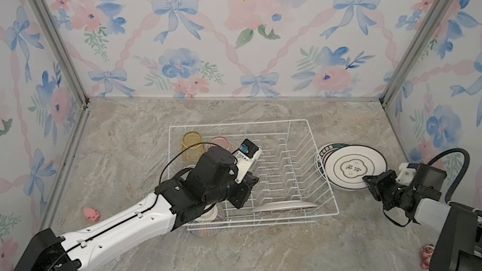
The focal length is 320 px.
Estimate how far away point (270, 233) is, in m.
0.900
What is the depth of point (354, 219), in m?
0.927
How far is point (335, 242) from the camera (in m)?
0.884
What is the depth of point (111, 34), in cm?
104.9
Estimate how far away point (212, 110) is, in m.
1.198
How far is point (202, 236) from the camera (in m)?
0.865
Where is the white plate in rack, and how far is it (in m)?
(288, 204), 0.818 m
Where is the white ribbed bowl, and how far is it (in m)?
(210, 215), 0.853 m
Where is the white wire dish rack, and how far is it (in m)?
(294, 182), 0.980 m
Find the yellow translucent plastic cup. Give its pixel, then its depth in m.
(191, 138), 0.988 m
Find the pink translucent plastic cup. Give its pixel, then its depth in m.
(220, 141), 0.968 m
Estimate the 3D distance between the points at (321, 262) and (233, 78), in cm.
68.7
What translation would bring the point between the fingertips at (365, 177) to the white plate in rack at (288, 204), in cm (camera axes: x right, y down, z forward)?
-25.8, 5.0, -13.0
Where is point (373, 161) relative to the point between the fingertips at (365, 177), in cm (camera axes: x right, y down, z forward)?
3.7, -4.6, 2.6
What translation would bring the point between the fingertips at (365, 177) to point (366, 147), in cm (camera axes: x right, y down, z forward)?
2.8, -8.8, 5.3
